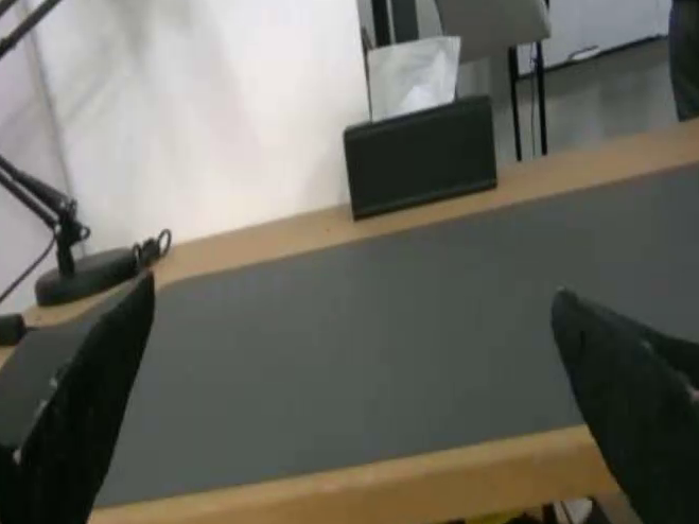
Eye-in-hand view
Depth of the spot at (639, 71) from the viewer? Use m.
approximately 2.773 meters
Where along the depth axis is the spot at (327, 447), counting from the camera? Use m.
approximately 0.274 meters
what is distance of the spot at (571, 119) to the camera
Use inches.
approximately 111.2 inches
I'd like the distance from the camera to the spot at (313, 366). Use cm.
approximately 35.7 centimeters
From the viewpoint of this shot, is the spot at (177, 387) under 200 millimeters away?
no
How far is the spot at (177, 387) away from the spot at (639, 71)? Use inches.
approximately 117.4 inches
